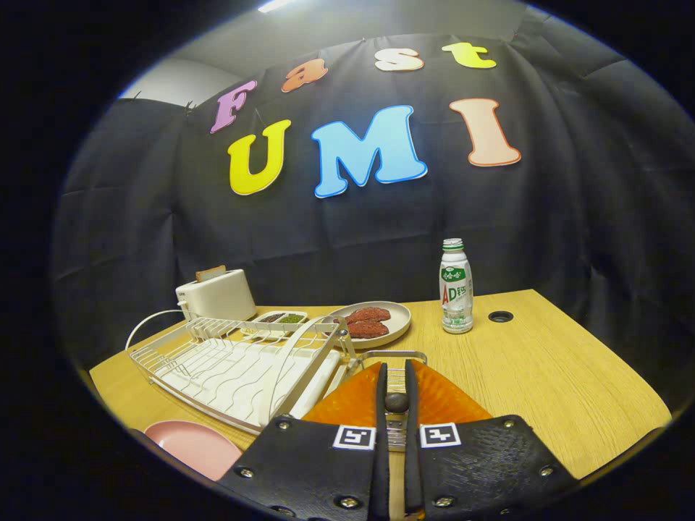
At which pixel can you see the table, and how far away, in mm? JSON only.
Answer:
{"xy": [550, 376], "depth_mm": 178}

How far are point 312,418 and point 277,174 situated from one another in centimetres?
81.6

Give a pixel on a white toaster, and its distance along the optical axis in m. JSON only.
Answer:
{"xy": [217, 294], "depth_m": 0.557}

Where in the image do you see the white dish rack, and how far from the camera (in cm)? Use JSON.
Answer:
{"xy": [232, 365], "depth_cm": 37.3}

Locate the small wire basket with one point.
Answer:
[420, 355]

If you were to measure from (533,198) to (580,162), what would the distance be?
0.798 ft

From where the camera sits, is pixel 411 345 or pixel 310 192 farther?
pixel 310 192

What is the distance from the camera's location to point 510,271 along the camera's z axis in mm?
535

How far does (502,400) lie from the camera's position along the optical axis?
0.178 metres

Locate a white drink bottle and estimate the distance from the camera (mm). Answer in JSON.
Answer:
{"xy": [456, 286], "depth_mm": 361}

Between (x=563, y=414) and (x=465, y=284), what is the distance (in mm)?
287

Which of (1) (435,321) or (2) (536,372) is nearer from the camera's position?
(2) (536,372)

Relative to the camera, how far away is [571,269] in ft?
1.521

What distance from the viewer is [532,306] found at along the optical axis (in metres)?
0.398

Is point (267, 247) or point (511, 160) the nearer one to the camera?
point (511, 160)

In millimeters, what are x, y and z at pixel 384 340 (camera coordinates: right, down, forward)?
(59, 160, 388)

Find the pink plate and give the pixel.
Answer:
(192,445)

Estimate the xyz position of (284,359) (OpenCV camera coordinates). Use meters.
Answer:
(-0.062, 0.102, 0.197)

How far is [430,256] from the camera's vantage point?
605 mm

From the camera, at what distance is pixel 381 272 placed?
661mm

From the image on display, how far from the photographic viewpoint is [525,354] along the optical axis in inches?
9.75

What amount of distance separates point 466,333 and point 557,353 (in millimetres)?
180

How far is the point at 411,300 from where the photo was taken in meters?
0.641
